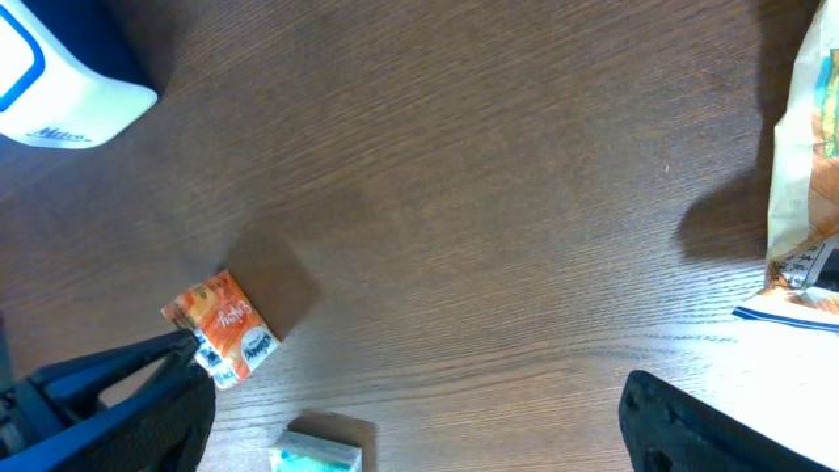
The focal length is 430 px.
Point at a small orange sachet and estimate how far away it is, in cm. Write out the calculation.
Location: (211, 310)
Endpoints: (193, 287), (251, 370)
Size in pixels = √((251 − 193)² + (370 − 287)²) = 101 px
Physical size ≈ 7.2 cm
Distance = focal length × physical size / size in pixels = 430 × 7.2 / 101 = 30.7 cm
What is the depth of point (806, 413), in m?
0.255
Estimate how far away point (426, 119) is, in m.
0.263
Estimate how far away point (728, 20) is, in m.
0.210
